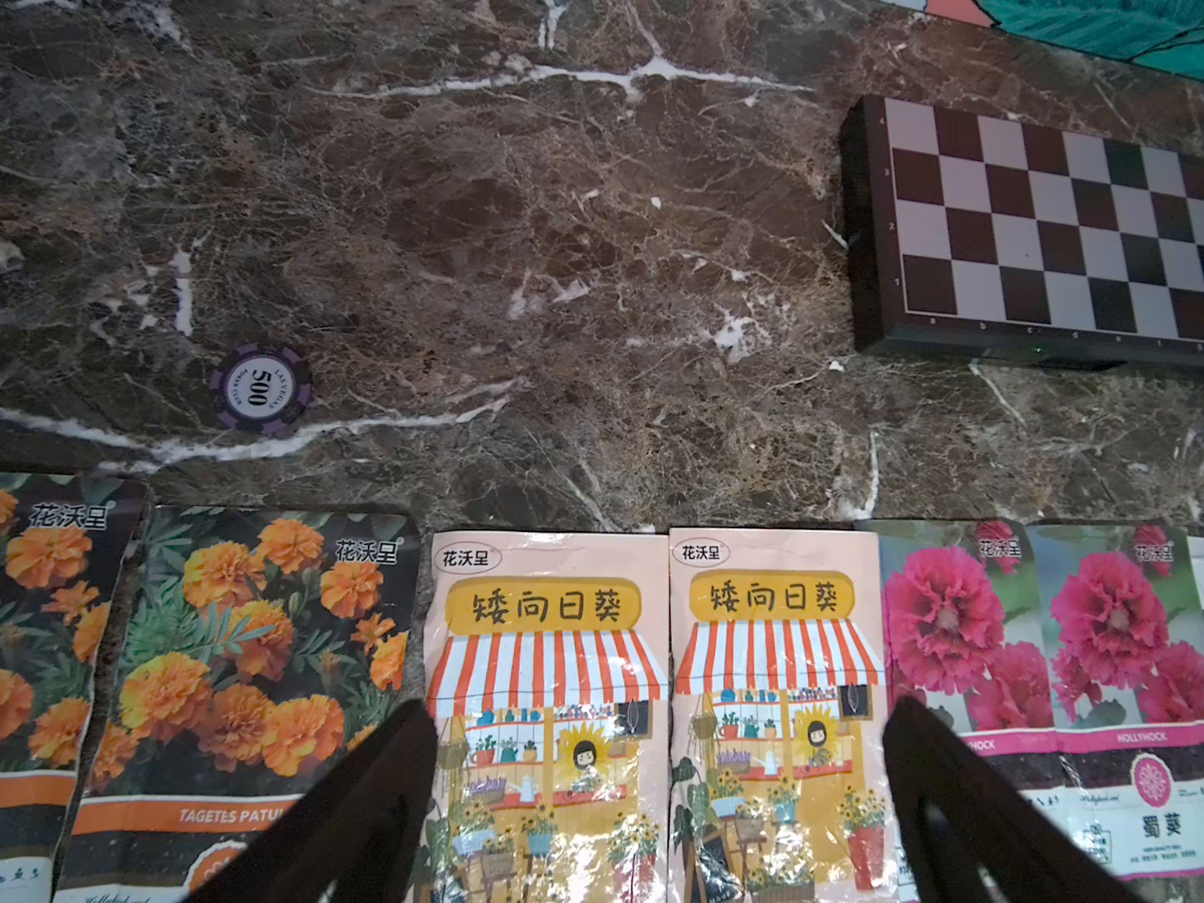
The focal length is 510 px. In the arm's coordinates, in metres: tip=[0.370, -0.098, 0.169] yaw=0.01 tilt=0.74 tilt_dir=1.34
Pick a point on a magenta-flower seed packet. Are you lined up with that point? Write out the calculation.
Magenta-flower seed packet: at (1153, 801)
Going straight down, the gripper lands at: (590, 633)
Gap right in the picture ≈ 0.309 m
Gap up in the picture ≈ -0.089 m
Picture right, in the arm's axes = (cos(yaw), sin(yaw)) = (cos(0.01), sin(0.01)) = (1.000, 0.010)
Picture up, in the arm's axes = (-sin(yaw), cos(yaw)) = (-0.010, 1.000)
Move = gap right · picture right + gap up · picture up = 0.309 · (1.000, 0.010) + (-0.089) · (-0.010, 1.000) = (0.310, -0.086) m
New position = tip + move = (0.370, -0.098) + (0.310, -0.086) = (0.680, -0.184) m
Length of the move = √(0.310² + (-0.086)²) = 0.322 m
Lined up (within 0.02 m)? 0.322 ≥ 0.02, so no
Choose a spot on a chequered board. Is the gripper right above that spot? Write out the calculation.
Chequered board: at (1057, 233)
Going straight down, the gripper lands at: (590, 633)
Gap right in the picture ≈ 0.274 m
Gap up in the picture ≈ 0.212 m
Picture right, in the arm's axes = (cos(yaw), sin(yaw)) = (cos(0.01), sin(0.01)) = (1.000, 0.010)
Picture up, in the arm's axes = (-sin(yaw), cos(yaw)) = (-0.010, 1.000)
Move = gap right · picture right + gap up · picture up = 0.274 · (1.000, 0.010) + 0.212 · (-0.010, 1.000) = (0.272, 0.215) m
New position = tip + move = (0.370, -0.098) + (0.272, 0.215) = (0.642, 0.117) m
Length of the move = √(0.272² + 0.215²) = 0.347 m
Lined up (within 0.02 m)? 0.347 ≥ 0.02, so no
